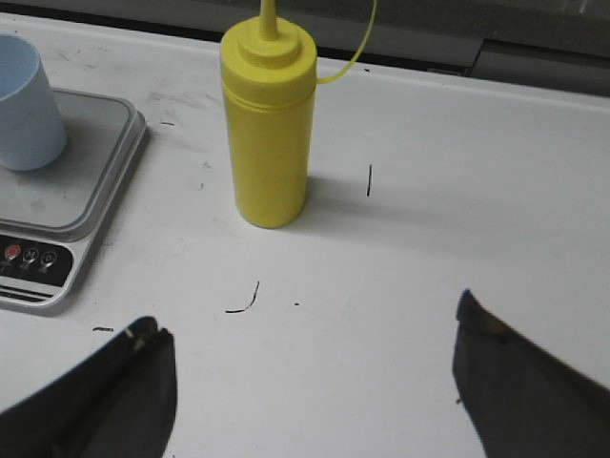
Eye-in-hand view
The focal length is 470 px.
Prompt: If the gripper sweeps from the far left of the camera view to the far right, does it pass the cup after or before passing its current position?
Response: before

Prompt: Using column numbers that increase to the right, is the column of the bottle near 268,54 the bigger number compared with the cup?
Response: yes

